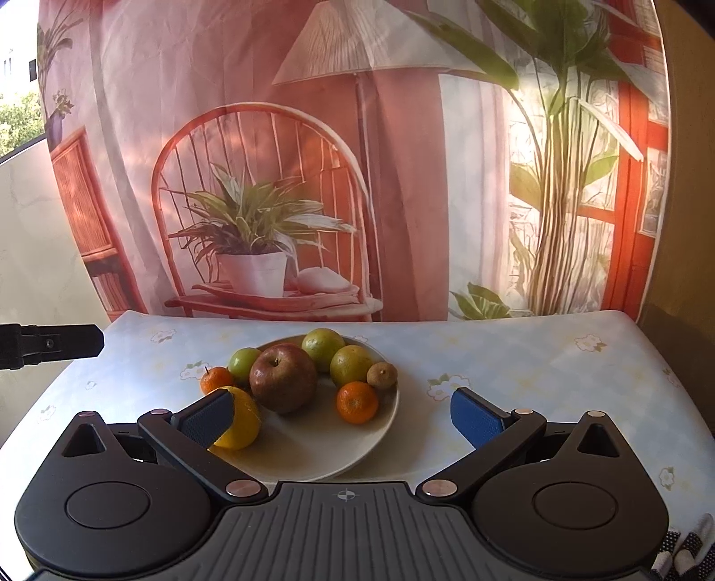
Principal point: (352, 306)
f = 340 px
Locate the red apple in 3D relative to the camera. Output x, y, z in cm, where the axes are x forward, y right, z down.
Answer: (28.8, -5.1, 5.6)
With axes x forward, y right, z down, give the vector in cm that goes from the camera to the small brown kiwi.
Answer: (29.2, 3.7, 5.5)
Estimate where the lemon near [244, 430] is relative to the camera in 3D, returning x, y, z in cm with axes x forward, y right, z down.
Answer: (26.1, -8.2, 9.9)
